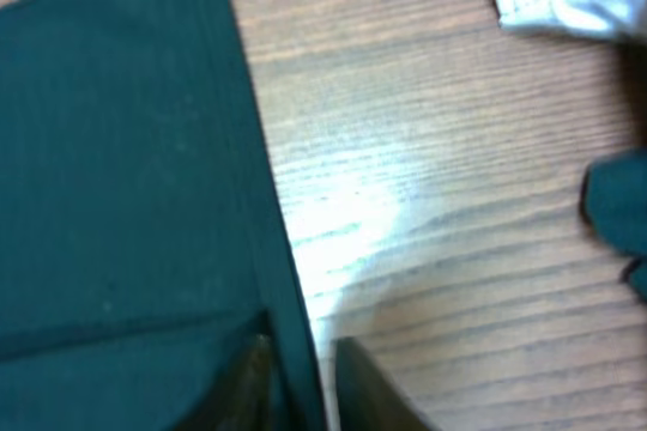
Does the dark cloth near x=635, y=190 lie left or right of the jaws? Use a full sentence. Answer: For alignment with the dark cloth near x=635, y=190, the direction of travel is right.
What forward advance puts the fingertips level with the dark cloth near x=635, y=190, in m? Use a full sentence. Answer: Moving straight along its axis, the tool tip reaches the level of the dark cloth near x=635, y=190 after 0.071 metres.
